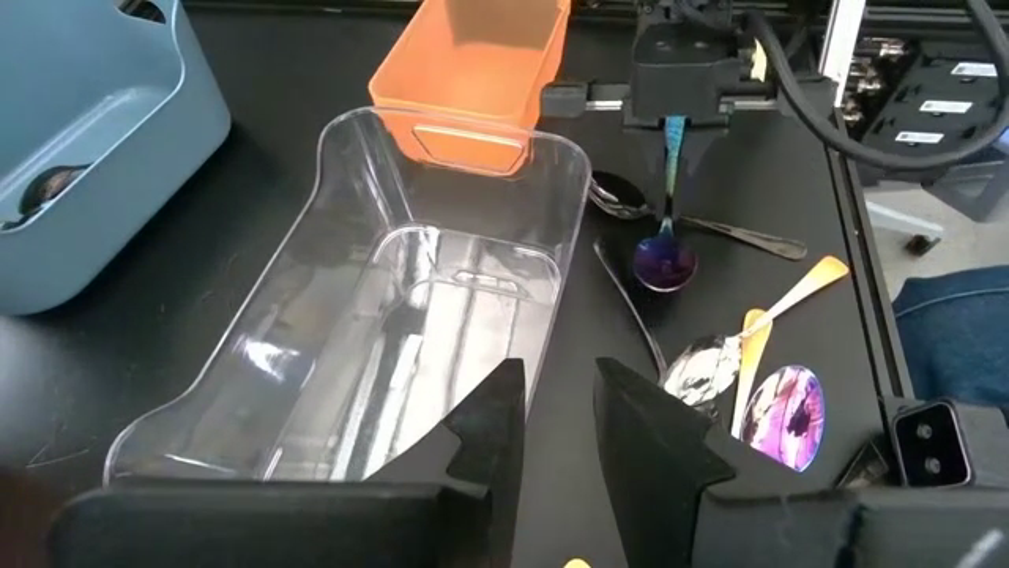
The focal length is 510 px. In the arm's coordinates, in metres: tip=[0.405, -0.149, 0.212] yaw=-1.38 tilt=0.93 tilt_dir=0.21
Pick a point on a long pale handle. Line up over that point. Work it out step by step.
Long pale handle: pixel (828, 270)
Going straight down, the gripper lands at: (536, 534)
Error right in the picture ≈ 0.216 m
Error up in the picture ≈ 0.169 m
Picture right, in the arm's axes = (cos(yaw), sin(yaw)) = (cos(-1.38), sin(-1.38)) = (0.190, -0.982)
Picture up, in the arm's axes = (-sin(yaw), cos(yaw)) = (0.982, 0.190)
Move = error right × picture right + error up × picture up = 0.216 × (0.190, -0.982) + 0.169 × (0.982, 0.190) = (0.207, -0.180) m
Goal = tip + move = (0.405, -0.149) + (0.207, -0.180) = (0.612, -0.329) m
Distance to move = √(0.207² + (-0.180)²) = 0.274 m
Already lined up (within 0.02 m)? 0.274 ≥ 0.02, so no
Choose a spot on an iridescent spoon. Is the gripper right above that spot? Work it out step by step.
Iridescent spoon: pixel (664, 259)
Going straight down, the gripper lands at: (536, 534)
Error right in the picture ≈ 0.094 m
Error up in the picture ≈ 0.171 m
Picture right, in the arm's axes = (cos(yaw), sin(yaw)) = (cos(-1.38), sin(-1.38)) = (0.190, -0.982)
Picture up, in the arm's axes = (-sin(yaw), cos(yaw)) = (0.982, 0.190)
Move = error right × picture right + error up × picture up = 0.094 × (0.190, -0.982) + 0.171 × (0.982, 0.190) = (0.186, -0.060) m
Goal = tip + move = (0.405, -0.149) + (0.186, -0.060) = (0.591, -0.209) m
Distance to move = √(0.186² + (-0.060)²) = 0.195 m
Lined up (within 0.02 m)? 0.195 ≥ 0.02, so no
